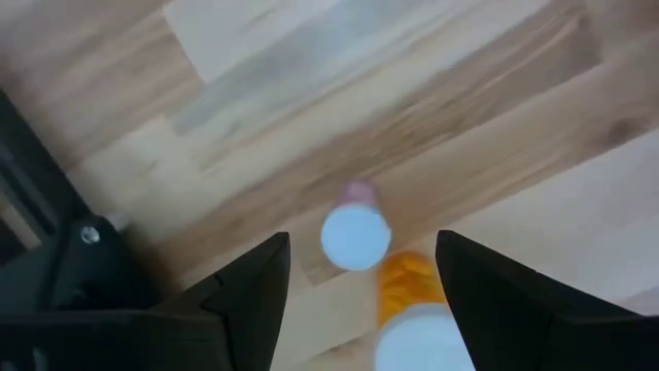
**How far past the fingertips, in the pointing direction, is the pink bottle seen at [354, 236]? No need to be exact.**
roughly 2 cm

